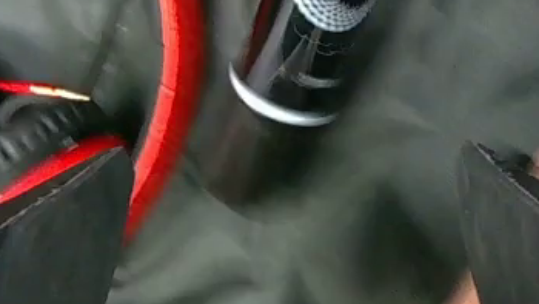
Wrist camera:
[request] If this photo were printed on thin paper and viewed from the front, which side would the headphones at (3, 91) be on, left or right?
[reply] left
[request] Moving a pointer rightward across the image, is the black tube at (319, 20) reached after the headphones at (3, 91)?
[reply] yes
